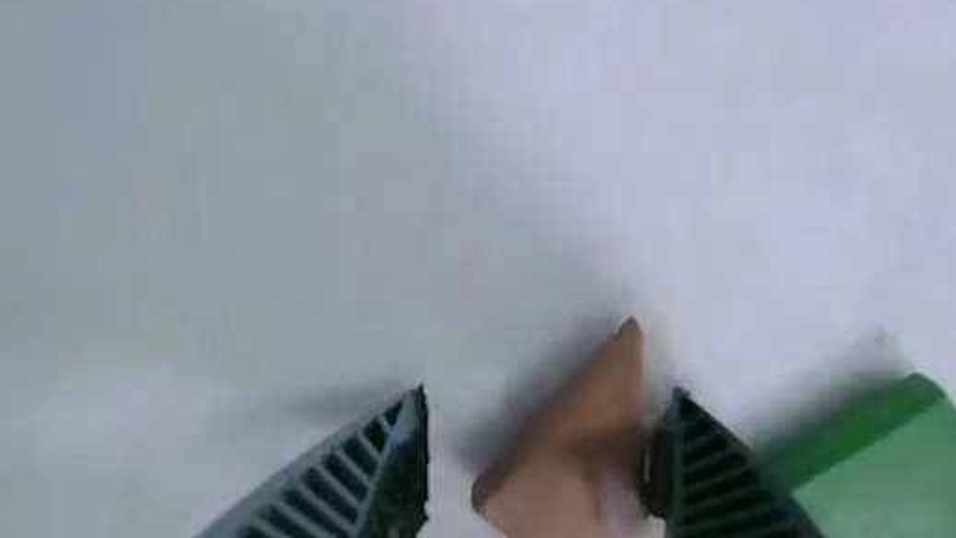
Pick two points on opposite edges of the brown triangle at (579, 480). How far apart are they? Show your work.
Actual span ~ 2.4 cm
Edges: (475, 482), (637, 480)
Span in the image = sqrt((637 - 475)**2 + (482 - 480)**2) = 162 px
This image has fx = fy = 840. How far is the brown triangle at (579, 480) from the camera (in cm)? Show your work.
Depth = focal length * actual span / span in the image = 840 * 2.4 / 162 = 12.4 cm
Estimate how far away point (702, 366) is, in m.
0.126
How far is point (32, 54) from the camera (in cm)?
11.4
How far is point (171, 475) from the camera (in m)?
0.128
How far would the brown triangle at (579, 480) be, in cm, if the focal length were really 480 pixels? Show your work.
Depth = focal length * actual span / span in the image = 480 * 2.4 / 162 = 7.1 cm
